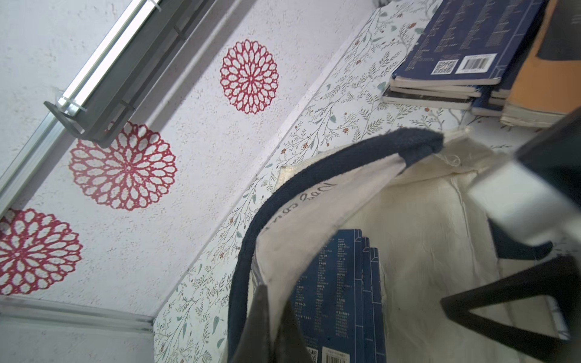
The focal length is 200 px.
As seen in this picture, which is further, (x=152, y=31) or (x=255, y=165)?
(x=255, y=165)

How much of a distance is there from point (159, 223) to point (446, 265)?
60.6cm

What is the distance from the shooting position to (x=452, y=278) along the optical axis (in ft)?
0.778

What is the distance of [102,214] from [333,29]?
781 mm

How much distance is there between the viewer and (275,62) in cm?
56.5

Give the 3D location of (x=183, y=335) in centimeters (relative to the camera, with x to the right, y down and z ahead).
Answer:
(-22.5, 35.2, 49.1)

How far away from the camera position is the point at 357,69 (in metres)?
0.538

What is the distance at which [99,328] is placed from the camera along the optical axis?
1.756 feet

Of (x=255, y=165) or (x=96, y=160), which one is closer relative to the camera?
(x=96, y=160)

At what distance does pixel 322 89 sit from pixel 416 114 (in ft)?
0.978

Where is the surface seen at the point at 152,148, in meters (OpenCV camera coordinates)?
(-0.296, -0.071, 0.487)

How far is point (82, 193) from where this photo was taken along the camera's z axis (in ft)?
1.459

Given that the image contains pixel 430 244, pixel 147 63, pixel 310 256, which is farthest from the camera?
pixel 147 63

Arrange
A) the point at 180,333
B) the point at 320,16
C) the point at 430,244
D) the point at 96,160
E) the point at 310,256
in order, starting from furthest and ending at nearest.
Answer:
1. the point at 320,16
2. the point at 180,333
3. the point at 96,160
4. the point at 430,244
5. the point at 310,256

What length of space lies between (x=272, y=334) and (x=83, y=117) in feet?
1.623

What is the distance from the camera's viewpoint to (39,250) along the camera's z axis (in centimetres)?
43.7

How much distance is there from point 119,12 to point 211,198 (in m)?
0.426

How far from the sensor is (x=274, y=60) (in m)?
0.561

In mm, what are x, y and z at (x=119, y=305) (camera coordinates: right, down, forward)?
(-440, 333, 569)

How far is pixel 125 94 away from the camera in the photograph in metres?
0.342

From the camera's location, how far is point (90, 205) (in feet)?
1.510

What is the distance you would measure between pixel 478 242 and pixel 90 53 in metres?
0.661

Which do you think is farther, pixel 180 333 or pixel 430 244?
pixel 180 333
